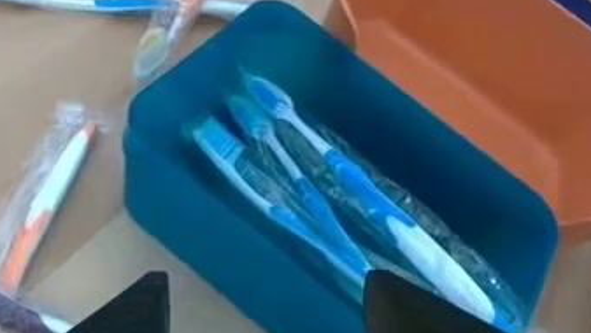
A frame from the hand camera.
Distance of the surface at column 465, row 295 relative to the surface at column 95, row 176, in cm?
About 17.6 centimeters
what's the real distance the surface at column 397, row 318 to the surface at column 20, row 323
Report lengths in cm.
About 17.7 centimeters
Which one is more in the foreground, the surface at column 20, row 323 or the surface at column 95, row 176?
The surface at column 20, row 323
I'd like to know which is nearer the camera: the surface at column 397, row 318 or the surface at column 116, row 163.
The surface at column 397, row 318
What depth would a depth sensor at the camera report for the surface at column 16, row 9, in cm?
About 30.3 centimeters
